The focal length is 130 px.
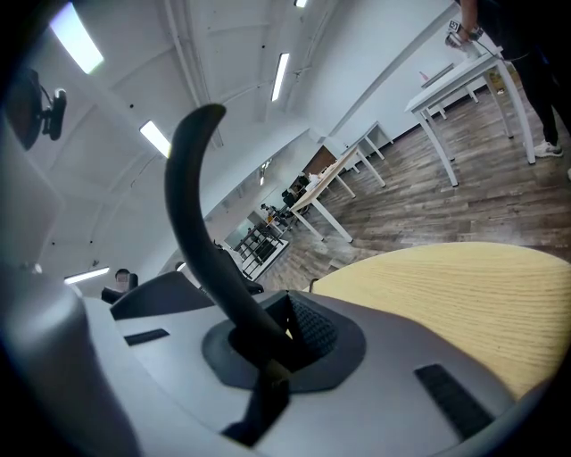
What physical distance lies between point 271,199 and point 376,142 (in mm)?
4133

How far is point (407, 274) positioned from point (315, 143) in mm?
6031

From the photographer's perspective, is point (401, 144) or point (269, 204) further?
point (269, 204)

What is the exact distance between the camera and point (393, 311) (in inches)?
4.87

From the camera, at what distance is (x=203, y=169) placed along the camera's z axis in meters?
3.299

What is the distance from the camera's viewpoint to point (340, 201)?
296.1cm

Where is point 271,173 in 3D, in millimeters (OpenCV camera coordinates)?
(-581, -2071, 5207)

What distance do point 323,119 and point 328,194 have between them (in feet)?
8.116

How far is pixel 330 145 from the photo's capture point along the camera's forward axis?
14.309 ft

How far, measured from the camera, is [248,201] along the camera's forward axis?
16.597 feet

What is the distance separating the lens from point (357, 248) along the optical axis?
1.368 m

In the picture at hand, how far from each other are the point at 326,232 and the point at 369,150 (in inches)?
132.99

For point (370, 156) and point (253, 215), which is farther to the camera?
point (253, 215)

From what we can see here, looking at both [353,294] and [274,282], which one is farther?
[274,282]

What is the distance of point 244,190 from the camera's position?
5.014 meters

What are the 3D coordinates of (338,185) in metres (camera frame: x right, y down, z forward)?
(1.750, -1.332, 4.241)

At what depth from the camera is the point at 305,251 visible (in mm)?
2396

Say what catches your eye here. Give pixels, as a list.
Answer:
- curved black handle [192, 206]
